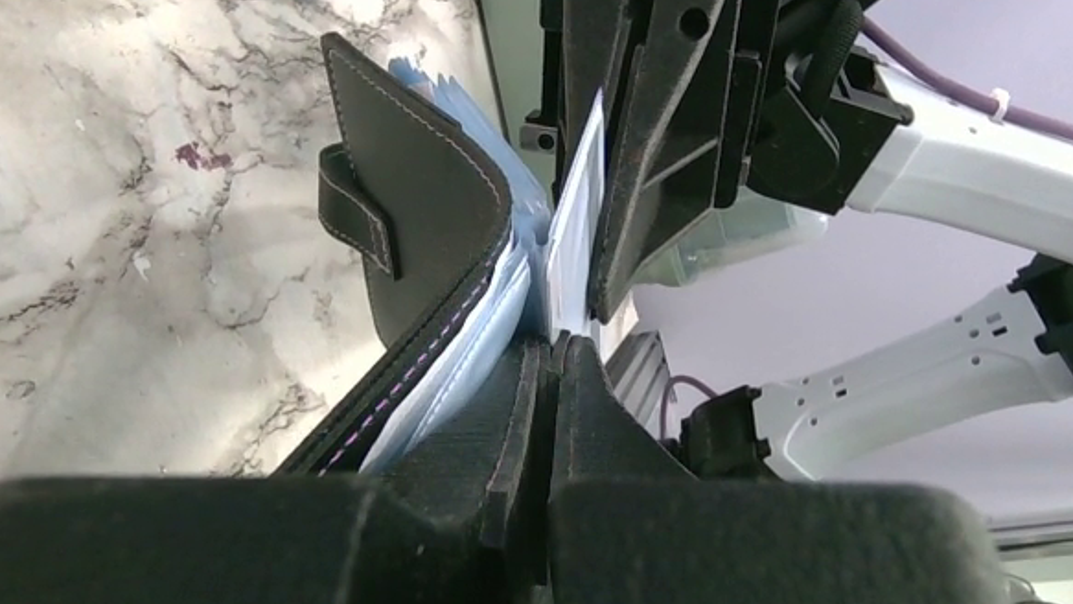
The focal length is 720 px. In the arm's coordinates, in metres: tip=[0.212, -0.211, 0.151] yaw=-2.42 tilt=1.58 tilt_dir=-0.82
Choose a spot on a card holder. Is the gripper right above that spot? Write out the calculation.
Card holder: at (411, 192)
Spot straight below the gripper: (65, 465)
Error right in the picture ≈ -0.024 m (measured parallel to the ground, though from here the point appears right of the landing spot)
Error up in the picture ≈ 0.036 m
Picture right, in the arm's axes = (cos(yaw), sin(yaw)) = (cos(-2.42), sin(-2.42)) = (-0.751, -0.661)
Picture up, in the arm's axes = (-sin(yaw), cos(yaw)) = (0.661, -0.751)
Move = error right * picture right + error up * picture up = -0.024 * (-0.751, -0.661) + 0.036 * (0.661, -0.751) = (0.042, -0.011) m
Goal = tip + move = (0.212, -0.211) + (0.042, -0.011) = (0.254, -0.222) m
Length of the move = sqrt(0.042^2 + (-0.011)^2) = 0.043 m
Lined up (within 0.02 m)? 0.043 >= 0.02, so no
